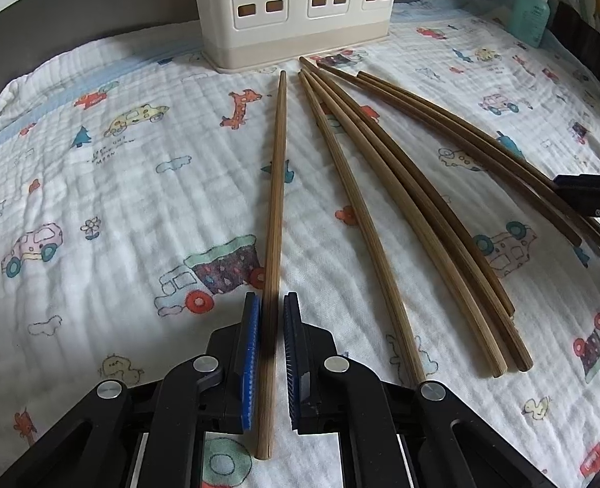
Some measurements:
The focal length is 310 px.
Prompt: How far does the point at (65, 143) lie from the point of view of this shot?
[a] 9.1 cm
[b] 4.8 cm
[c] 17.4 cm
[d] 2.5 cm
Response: c

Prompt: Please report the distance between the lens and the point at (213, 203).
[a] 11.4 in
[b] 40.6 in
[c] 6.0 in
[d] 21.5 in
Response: c

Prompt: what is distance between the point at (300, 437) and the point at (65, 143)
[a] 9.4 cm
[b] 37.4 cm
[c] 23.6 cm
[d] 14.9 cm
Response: c

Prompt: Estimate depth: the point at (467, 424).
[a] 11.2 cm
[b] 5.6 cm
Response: b

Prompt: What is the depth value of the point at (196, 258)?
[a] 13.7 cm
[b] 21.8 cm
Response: a

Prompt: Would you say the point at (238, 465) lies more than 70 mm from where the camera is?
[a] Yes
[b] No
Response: a

